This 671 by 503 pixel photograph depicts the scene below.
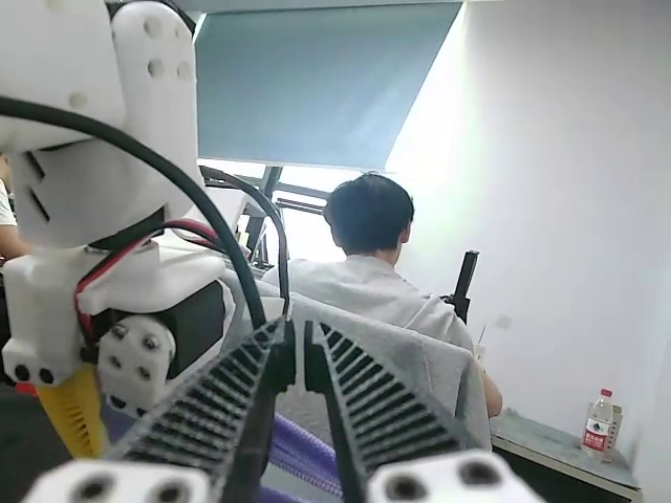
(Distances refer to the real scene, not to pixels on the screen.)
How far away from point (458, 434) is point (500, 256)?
1947 mm

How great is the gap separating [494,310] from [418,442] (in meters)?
1.92

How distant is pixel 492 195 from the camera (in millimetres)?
1997

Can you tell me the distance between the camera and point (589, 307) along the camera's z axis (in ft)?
5.79

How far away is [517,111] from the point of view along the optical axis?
79.87 inches

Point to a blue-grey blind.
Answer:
(315, 83)

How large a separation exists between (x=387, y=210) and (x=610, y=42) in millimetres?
1642

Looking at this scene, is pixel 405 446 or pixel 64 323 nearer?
pixel 405 446

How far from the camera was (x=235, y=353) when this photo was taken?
4.40 inches

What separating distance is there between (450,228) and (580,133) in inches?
24.93

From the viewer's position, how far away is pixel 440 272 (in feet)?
6.64

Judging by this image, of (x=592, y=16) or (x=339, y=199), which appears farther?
(x=592, y=16)

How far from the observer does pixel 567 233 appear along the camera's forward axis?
72.89 inches

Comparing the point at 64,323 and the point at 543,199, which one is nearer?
the point at 64,323

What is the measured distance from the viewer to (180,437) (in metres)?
0.09

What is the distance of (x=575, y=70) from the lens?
1968 mm

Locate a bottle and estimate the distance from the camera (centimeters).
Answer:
[599, 419], 149.3 centimeters

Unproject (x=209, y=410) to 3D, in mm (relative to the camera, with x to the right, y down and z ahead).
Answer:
(-27, 31, 93)

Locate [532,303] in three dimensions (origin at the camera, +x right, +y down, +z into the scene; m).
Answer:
(0.731, 0.201, 1.849)
